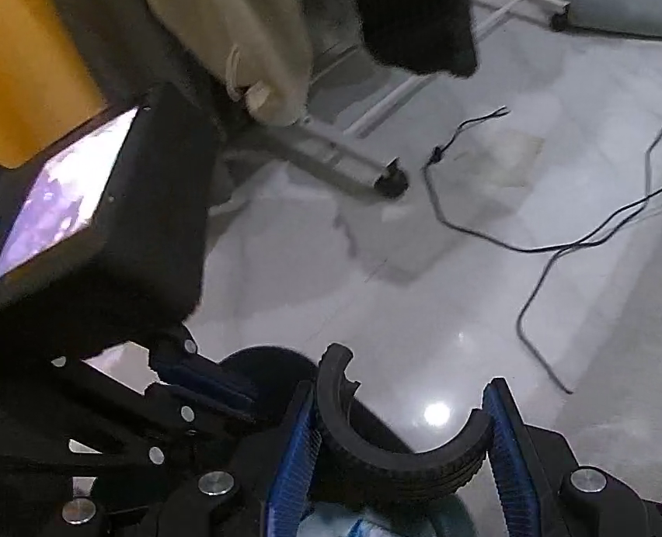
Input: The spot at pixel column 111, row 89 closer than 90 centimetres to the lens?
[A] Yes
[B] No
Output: A
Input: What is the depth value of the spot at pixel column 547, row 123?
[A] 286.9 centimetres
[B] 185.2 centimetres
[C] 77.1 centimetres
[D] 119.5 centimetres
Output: C
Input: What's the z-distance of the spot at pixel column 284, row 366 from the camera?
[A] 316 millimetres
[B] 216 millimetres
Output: A
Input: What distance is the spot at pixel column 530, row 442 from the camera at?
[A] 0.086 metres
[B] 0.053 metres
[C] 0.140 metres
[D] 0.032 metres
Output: A
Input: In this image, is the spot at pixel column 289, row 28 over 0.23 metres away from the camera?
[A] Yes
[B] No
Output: A
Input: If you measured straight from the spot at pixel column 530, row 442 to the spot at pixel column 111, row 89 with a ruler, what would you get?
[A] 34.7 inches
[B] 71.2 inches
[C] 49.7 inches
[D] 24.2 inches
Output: D
